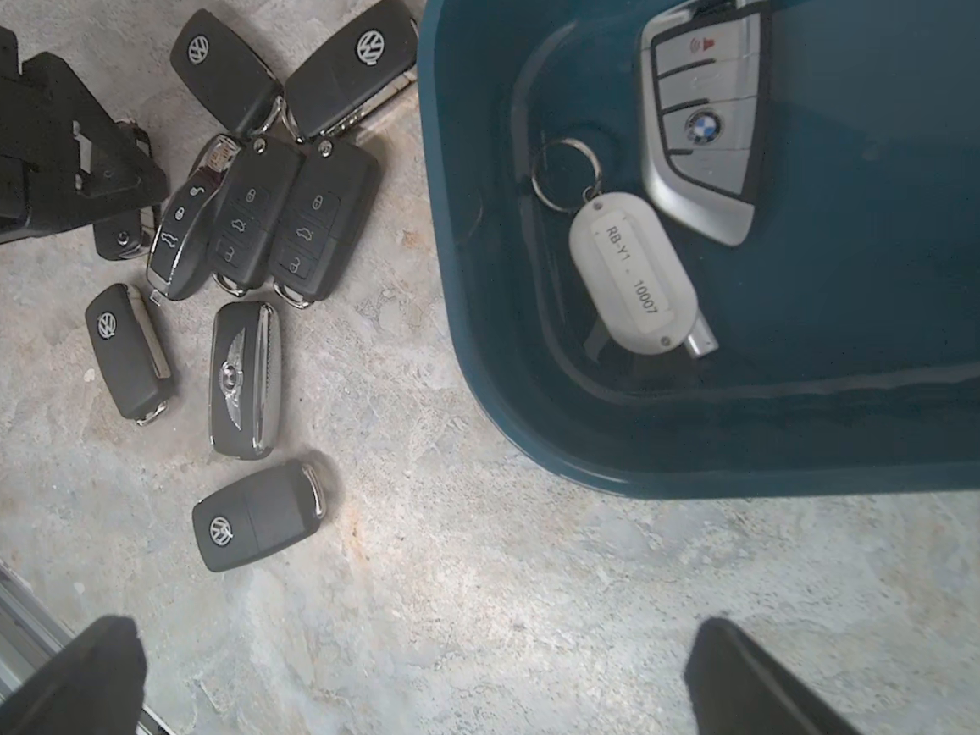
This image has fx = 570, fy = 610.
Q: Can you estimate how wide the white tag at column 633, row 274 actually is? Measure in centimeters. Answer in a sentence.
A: For the white tag at column 633, row 274, the width is 3.1 cm.
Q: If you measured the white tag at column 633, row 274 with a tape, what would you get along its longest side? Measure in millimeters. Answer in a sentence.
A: The span of the white tag at column 633, row 274 along its longest direction is 55 mm.
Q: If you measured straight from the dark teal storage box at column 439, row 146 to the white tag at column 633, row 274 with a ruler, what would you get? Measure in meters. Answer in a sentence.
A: The dark teal storage box at column 439, row 146 and the white tag at column 633, row 274 sit about 0.080 m from each other.
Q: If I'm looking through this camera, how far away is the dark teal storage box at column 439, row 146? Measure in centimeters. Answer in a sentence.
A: From where the picture was taken, the dark teal storage box at column 439, row 146 is about 16.9 cm away.
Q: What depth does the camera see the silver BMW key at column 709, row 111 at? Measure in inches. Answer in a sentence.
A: Looking through the camera, the silver BMW key at column 709, row 111 is about 7.3 in away.
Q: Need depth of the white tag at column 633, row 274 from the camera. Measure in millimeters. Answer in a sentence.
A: The depth of the white tag at column 633, row 274 is 194 mm.
